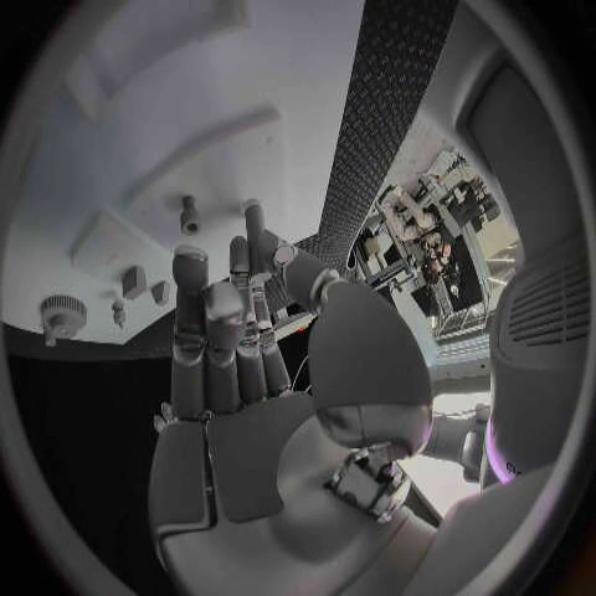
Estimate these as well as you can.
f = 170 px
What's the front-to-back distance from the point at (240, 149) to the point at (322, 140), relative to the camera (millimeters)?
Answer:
21 mm.
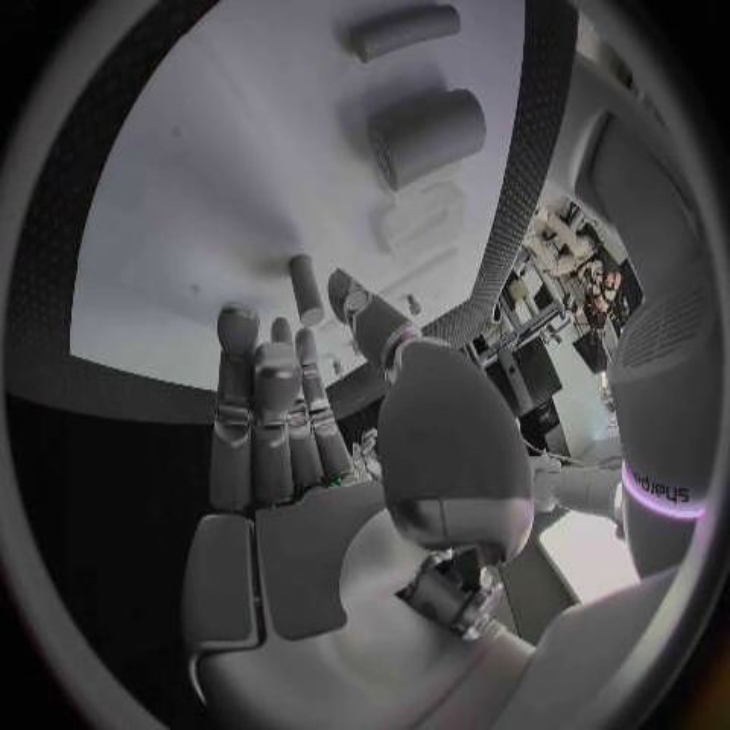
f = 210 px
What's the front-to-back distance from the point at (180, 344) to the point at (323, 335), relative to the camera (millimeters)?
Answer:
101 mm.
